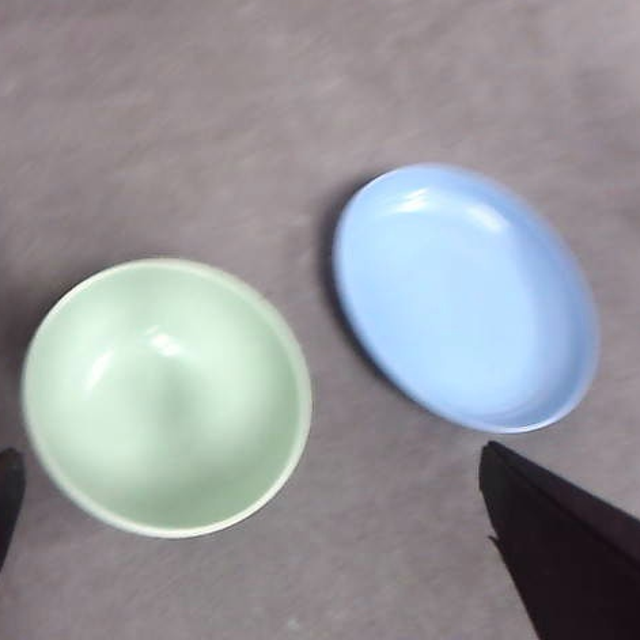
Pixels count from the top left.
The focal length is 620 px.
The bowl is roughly 139 mm across.
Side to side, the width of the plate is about 203 mm.
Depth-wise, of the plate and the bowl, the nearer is the bowl.
